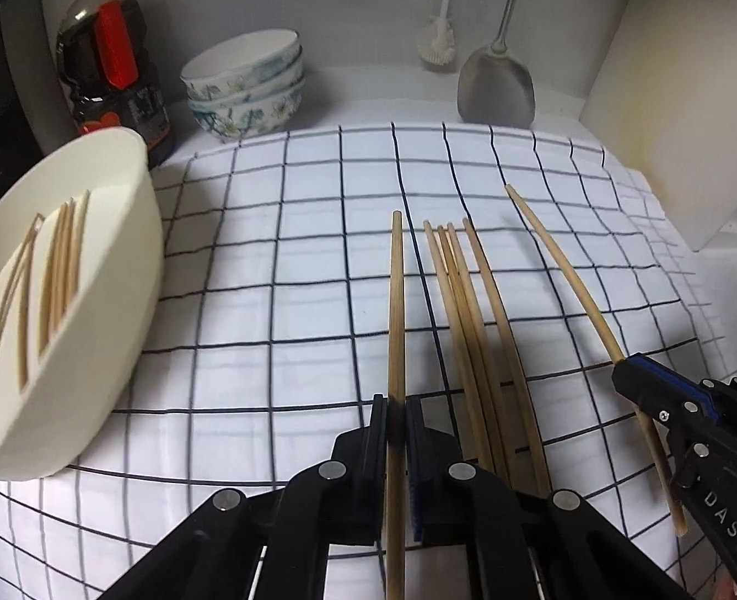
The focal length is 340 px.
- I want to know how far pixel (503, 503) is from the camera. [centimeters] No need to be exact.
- 6 cm.
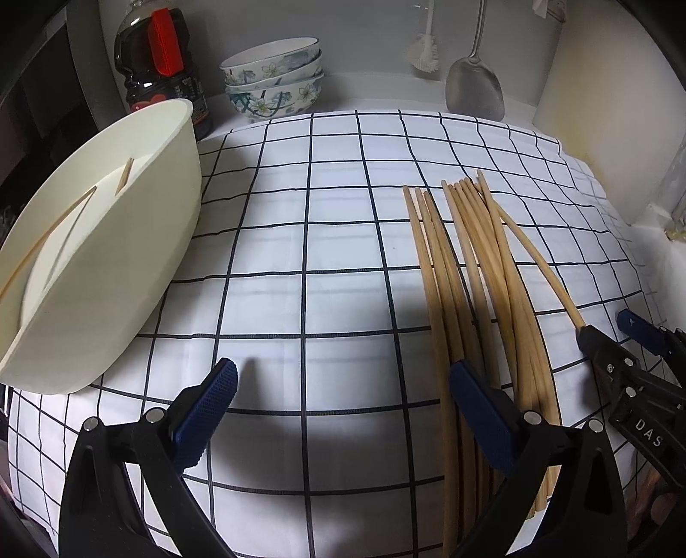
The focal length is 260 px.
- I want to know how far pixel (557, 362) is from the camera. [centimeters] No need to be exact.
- 12 cm.
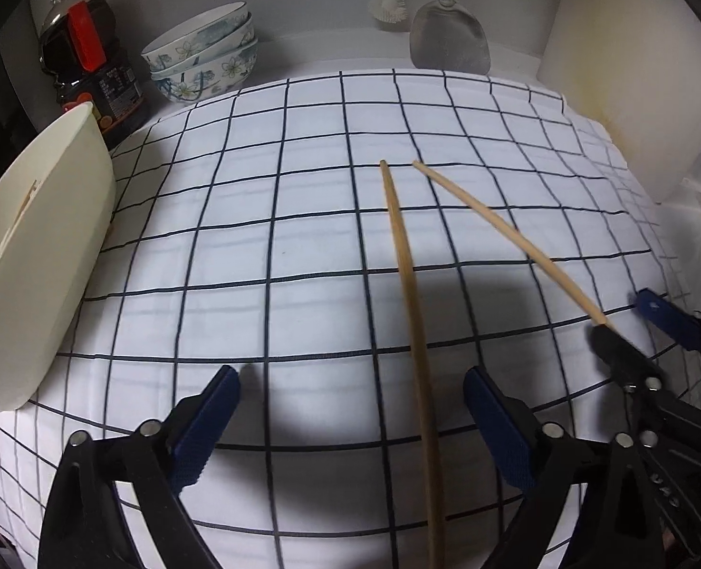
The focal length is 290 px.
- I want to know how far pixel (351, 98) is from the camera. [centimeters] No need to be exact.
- 20 cm.
